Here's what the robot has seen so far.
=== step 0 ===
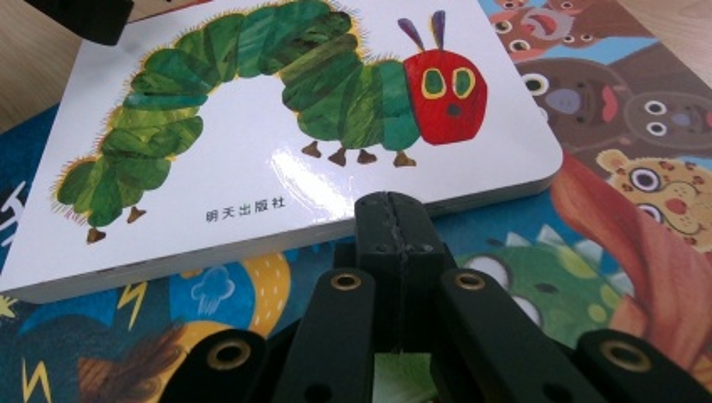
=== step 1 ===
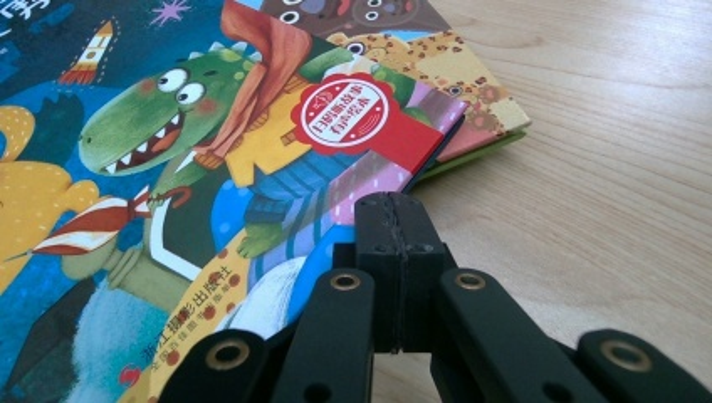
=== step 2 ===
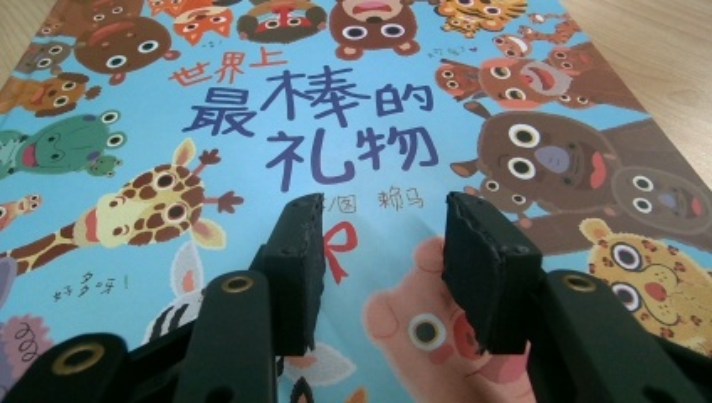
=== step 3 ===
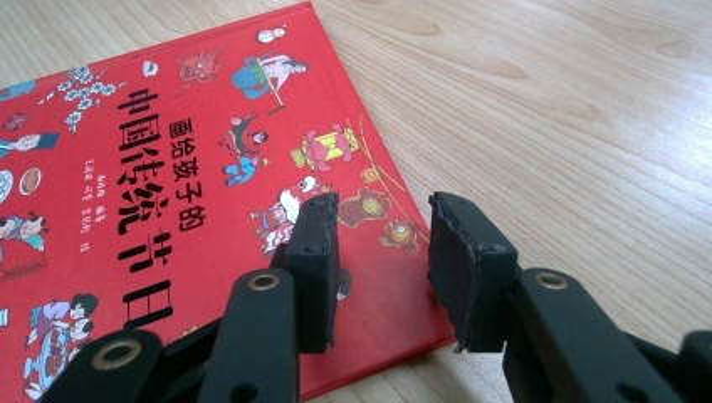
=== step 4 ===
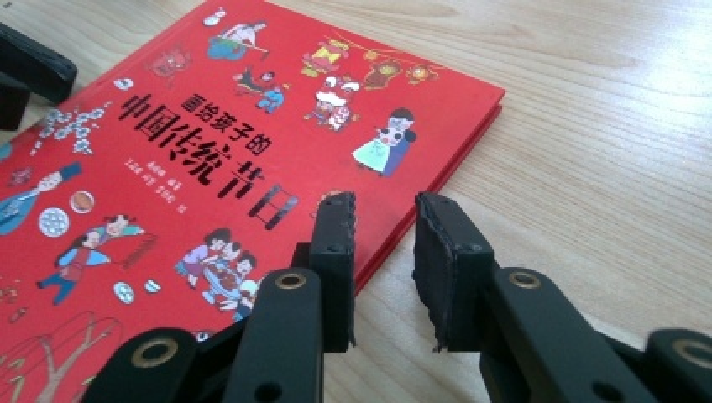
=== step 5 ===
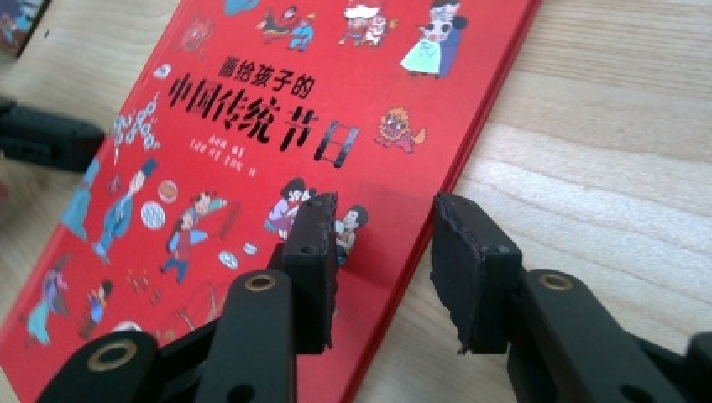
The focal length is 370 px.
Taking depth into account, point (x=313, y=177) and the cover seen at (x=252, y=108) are 5 centimetres apart.
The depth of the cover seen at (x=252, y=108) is 15 centimetres.
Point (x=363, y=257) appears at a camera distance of 10 centimetres.
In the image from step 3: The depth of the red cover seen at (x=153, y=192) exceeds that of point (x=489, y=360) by 3 centimetres.
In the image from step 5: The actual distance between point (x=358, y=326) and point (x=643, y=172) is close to 9 centimetres.
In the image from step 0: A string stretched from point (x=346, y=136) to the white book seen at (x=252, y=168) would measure 3 centimetres.
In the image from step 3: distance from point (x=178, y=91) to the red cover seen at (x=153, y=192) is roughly 5 centimetres
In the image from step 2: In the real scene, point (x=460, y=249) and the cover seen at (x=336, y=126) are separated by 8 centimetres, point to point.
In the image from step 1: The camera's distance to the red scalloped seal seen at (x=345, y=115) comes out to 11 centimetres.
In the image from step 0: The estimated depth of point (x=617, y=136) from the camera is 13 centimetres.
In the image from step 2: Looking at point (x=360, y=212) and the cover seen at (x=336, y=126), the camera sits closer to point (x=360, y=212).
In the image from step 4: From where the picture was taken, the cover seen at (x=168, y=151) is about 15 centimetres away.
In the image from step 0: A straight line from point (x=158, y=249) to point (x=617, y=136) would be 15 centimetres long.
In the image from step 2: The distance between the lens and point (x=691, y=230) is 11 centimetres.
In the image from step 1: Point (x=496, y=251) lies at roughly 13 centimetres from the camera.
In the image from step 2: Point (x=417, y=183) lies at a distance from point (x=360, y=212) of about 2 centimetres.
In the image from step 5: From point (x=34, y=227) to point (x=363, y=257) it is 23 centimetres.
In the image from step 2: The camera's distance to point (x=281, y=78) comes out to 16 centimetres.
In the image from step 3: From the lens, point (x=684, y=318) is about 11 centimetres away.
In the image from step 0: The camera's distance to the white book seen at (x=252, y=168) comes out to 11 centimetres.
